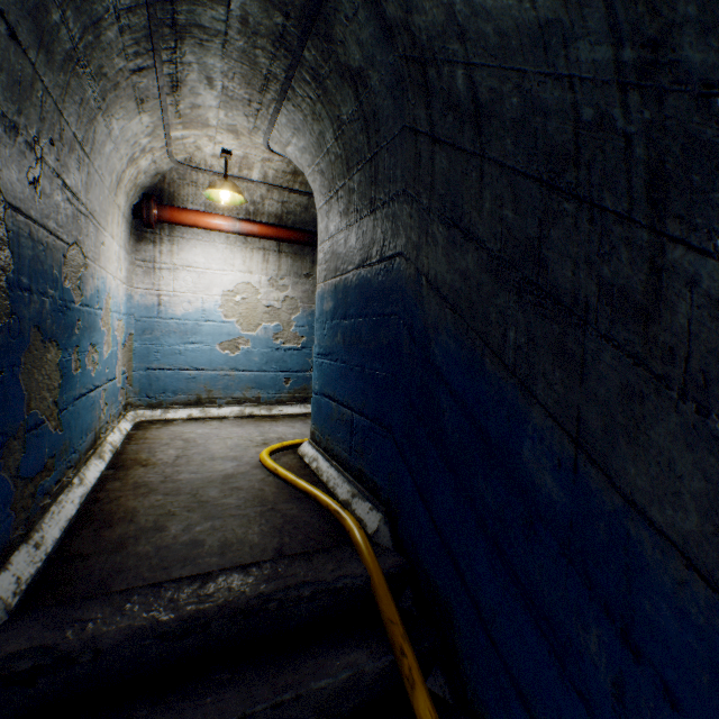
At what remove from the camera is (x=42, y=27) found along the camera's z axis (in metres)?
1.60

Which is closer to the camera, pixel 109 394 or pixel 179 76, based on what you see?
pixel 179 76

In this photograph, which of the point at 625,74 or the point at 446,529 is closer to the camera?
the point at 625,74

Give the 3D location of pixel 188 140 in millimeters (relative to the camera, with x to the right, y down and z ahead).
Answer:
(-1731, -2208, 3633)

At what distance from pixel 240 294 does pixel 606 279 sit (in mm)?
4480

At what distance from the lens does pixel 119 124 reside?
275 centimetres

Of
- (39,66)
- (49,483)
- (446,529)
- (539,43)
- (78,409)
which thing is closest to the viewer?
(539,43)

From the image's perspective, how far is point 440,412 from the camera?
1606 mm

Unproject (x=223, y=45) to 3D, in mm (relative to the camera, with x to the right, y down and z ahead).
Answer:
(-934, -2149, 2461)

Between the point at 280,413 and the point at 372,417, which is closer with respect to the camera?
the point at 372,417

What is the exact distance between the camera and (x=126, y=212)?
12.3 ft

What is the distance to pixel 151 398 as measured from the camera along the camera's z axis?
14.5 ft

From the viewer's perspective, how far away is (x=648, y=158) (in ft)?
2.78

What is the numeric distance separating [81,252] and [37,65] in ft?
3.48

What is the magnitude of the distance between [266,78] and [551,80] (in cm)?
242

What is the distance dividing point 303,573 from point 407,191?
197 centimetres

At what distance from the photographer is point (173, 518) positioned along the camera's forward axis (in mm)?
2143

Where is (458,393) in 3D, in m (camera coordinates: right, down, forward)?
(0.42, 0.14, 1.50)

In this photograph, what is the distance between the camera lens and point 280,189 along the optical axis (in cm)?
448

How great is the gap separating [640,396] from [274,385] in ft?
15.1

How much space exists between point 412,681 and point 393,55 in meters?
2.85

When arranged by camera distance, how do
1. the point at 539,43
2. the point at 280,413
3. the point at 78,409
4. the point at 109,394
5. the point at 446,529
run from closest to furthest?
the point at 539,43 → the point at 446,529 → the point at 78,409 → the point at 109,394 → the point at 280,413

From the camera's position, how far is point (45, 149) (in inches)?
70.7
